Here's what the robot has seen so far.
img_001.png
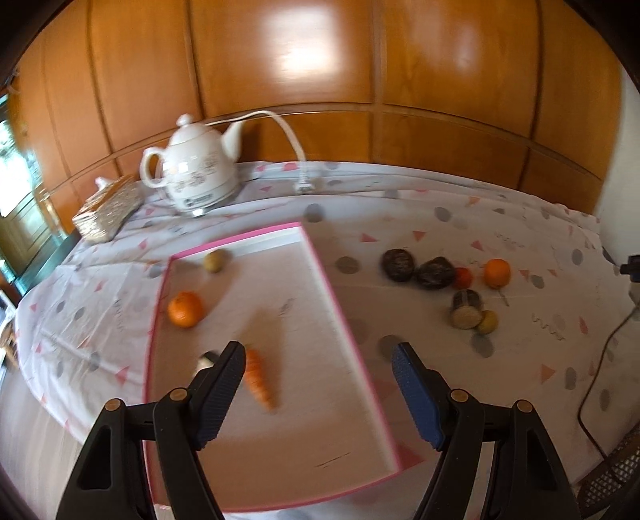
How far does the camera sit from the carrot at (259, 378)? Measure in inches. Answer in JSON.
{"answer_in": 7.5}
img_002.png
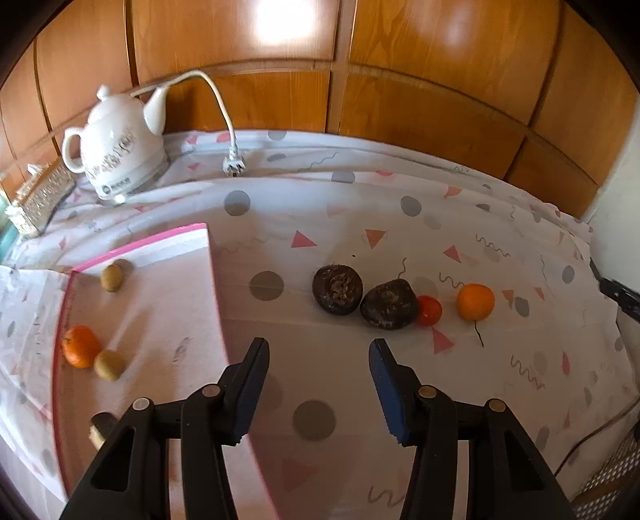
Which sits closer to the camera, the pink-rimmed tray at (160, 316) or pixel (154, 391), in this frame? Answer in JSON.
{"answer": "pixel (154, 391)"}
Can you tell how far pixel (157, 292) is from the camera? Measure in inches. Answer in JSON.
{"answer_in": 7.9}
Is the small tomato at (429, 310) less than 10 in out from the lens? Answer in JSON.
{"answer": true}
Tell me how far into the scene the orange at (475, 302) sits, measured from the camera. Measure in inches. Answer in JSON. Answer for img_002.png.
{"answer_in": 7.9}
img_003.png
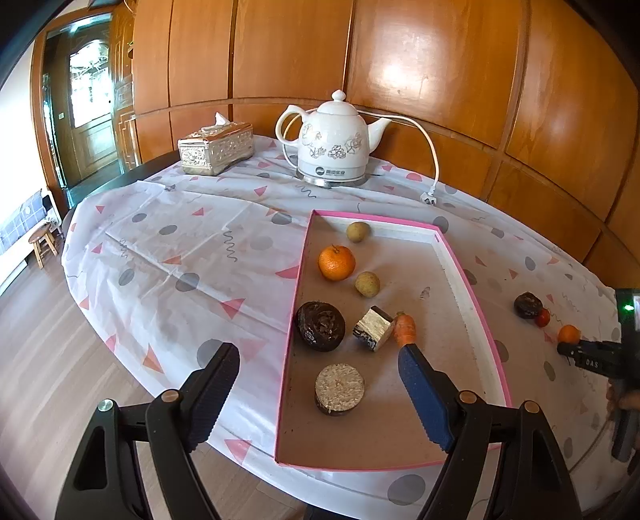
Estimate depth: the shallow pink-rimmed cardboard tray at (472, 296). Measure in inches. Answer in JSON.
{"answer_in": 9.2}
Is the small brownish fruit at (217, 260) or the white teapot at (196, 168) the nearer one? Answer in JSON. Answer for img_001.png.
{"answer": "small brownish fruit"}
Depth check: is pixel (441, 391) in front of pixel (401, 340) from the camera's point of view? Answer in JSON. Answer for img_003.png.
{"answer": true}
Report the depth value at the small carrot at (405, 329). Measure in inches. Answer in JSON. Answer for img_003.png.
{"answer_in": 8.2}
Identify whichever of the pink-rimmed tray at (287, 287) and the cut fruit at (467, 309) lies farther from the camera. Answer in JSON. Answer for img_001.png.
{"answer": "pink-rimmed tray"}
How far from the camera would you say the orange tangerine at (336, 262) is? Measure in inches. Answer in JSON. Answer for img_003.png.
{"answer_in": 9.9}
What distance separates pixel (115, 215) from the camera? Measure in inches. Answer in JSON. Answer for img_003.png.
{"answer_in": 14.4}
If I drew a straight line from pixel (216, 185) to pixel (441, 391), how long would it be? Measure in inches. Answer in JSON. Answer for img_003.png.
{"answer_in": 20.0}
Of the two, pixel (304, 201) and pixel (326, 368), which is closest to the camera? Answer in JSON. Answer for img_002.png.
{"answer": "pixel (326, 368)"}
